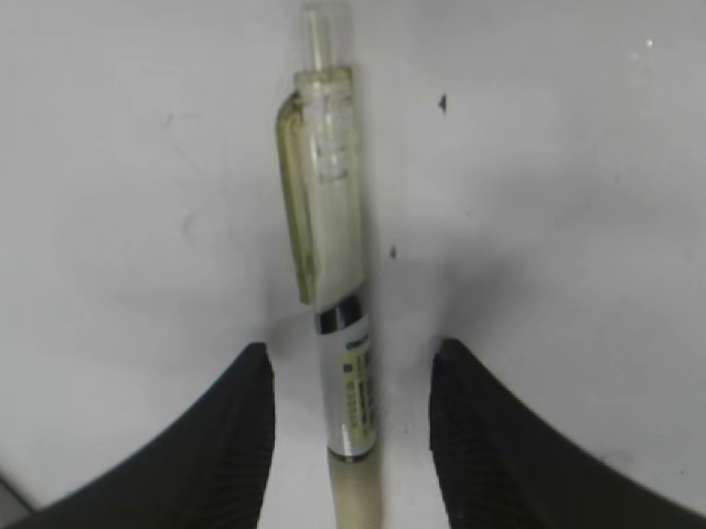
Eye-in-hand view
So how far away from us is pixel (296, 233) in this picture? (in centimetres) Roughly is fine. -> The camera is 11 centimetres from pixel (296, 233).
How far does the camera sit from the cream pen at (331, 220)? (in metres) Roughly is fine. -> The depth is 0.11 metres.
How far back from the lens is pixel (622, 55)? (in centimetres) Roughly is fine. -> Roughly 9 centimetres from the viewpoint.
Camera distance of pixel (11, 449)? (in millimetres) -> It's about 152 millimetres away.
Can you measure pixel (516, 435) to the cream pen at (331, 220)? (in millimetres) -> Roughly 51 millimetres in a straight line.
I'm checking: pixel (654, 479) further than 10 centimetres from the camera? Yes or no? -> Yes.
